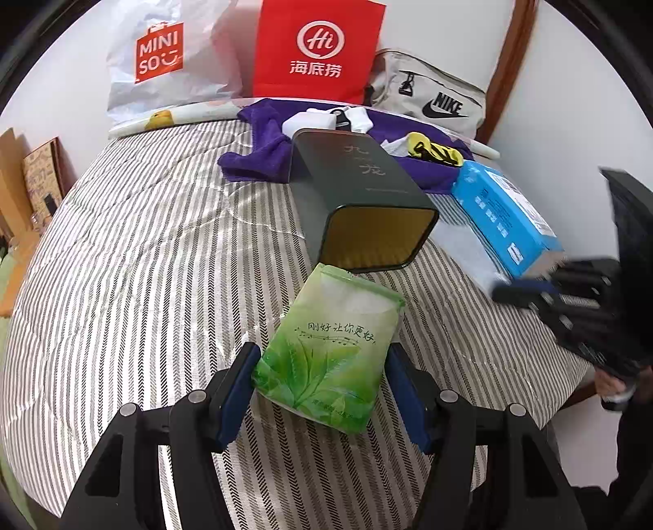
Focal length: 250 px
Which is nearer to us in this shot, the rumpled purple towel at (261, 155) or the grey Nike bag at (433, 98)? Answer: The rumpled purple towel
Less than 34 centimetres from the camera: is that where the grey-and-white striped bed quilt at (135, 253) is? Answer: Yes
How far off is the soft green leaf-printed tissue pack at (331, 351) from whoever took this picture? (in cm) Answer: 10.8 centimetres
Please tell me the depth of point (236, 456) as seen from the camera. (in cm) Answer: 10.1 centimetres
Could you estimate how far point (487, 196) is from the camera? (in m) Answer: 0.236 metres
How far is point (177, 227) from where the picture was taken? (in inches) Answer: 7.1 inches
